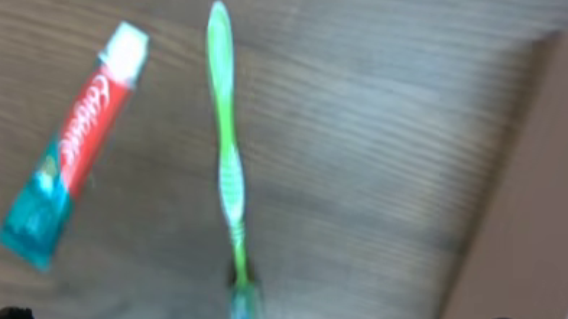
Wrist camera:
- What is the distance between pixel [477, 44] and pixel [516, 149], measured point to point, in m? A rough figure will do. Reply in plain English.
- Pixel [477, 44] and pixel [516, 149] sit about 0.06 m from each other.
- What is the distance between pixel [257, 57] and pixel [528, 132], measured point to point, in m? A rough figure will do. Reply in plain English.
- Pixel [257, 57] and pixel [528, 132] sit about 0.15 m from each other.
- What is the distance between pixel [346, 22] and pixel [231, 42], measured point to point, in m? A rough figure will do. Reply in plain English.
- Pixel [346, 22] and pixel [231, 42] sit about 0.06 m from each other.
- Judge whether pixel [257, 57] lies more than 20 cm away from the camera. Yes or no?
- yes
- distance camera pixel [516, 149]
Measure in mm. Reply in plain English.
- Pixel [516, 149] sits 260 mm from the camera.
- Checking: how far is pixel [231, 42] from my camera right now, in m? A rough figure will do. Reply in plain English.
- From the lens, pixel [231, 42] is about 0.25 m away.
